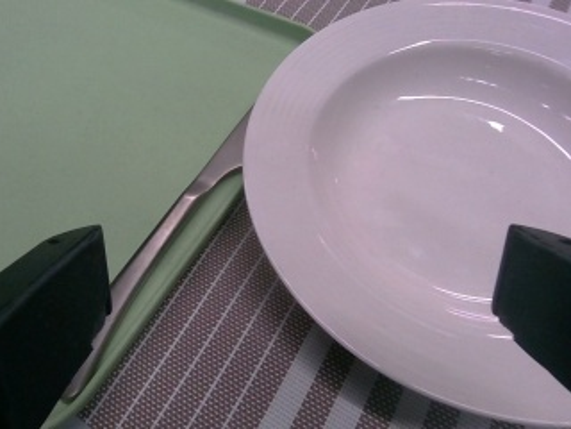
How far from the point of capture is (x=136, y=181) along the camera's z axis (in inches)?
8.37

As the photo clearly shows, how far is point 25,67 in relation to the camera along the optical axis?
256mm

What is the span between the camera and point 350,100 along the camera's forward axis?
21.1cm

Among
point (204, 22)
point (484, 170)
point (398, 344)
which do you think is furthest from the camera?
point (204, 22)

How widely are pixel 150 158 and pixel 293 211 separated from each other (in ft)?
0.326

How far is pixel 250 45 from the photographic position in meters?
0.260

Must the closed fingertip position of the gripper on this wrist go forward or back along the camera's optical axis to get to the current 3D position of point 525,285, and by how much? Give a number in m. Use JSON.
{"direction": "back", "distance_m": 0.027}

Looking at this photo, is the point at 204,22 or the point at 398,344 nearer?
the point at 398,344

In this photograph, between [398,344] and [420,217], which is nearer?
[398,344]

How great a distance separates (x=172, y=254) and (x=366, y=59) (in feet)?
0.482

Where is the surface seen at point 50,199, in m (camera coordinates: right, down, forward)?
(-0.131, -0.009, 0.208)

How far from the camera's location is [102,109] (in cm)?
23.7

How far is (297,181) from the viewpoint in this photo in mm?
180

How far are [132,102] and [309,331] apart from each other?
0.176 m

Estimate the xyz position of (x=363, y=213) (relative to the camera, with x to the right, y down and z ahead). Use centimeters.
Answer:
(3.8, 0.0, 19.4)

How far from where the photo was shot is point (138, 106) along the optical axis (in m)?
0.238

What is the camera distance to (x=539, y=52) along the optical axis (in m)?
0.211

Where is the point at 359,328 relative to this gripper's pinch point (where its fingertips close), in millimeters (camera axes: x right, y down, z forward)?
(26, 37, 36)

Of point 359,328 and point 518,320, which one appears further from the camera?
point 359,328

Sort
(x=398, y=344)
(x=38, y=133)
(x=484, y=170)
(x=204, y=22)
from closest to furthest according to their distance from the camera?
(x=398, y=344)
(x=484, y=170)
(x=38, y=133)
(x=204, y=22)

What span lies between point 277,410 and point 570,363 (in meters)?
0.116

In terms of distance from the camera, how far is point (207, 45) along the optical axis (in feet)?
0.857

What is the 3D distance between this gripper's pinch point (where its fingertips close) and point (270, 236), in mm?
52

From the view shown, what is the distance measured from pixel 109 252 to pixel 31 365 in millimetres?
143

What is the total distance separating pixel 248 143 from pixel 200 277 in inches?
2.72

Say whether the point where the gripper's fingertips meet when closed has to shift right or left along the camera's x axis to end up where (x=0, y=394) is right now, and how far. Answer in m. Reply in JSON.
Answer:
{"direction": "left", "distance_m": 0.043}

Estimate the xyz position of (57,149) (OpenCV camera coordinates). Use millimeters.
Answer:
(-136, -39, 224)
